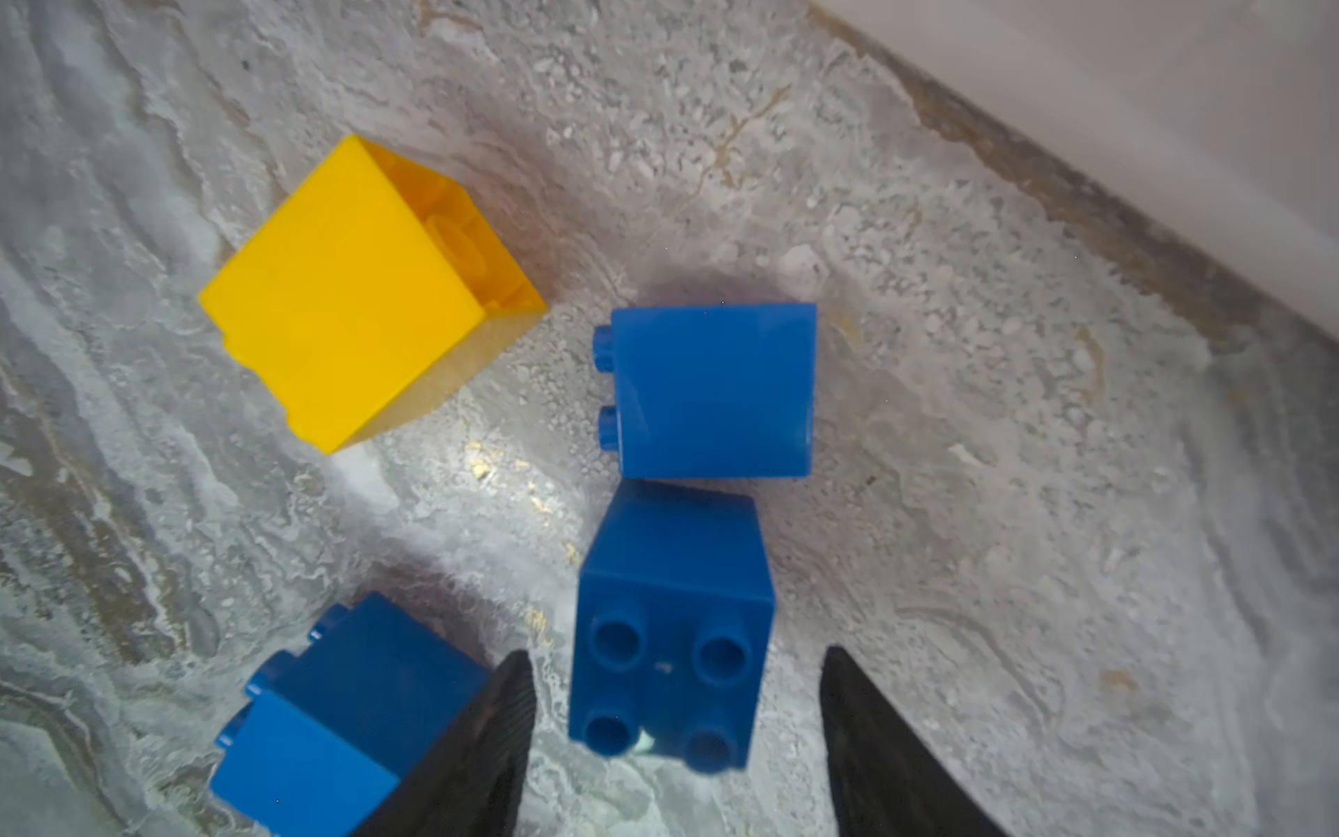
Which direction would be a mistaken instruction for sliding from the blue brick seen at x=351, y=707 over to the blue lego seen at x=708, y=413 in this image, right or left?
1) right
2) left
2

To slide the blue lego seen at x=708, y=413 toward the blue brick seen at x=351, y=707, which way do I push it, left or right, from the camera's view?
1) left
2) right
1

